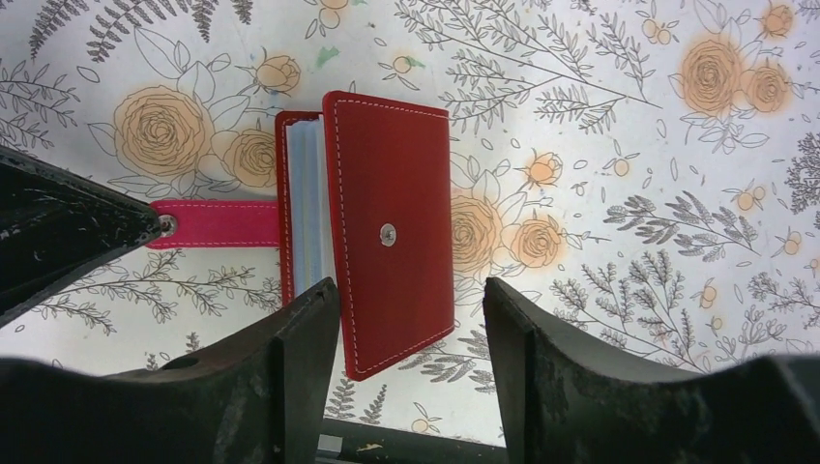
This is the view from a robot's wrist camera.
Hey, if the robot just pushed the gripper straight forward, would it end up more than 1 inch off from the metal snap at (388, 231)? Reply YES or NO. NO
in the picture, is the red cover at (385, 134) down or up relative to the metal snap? Up
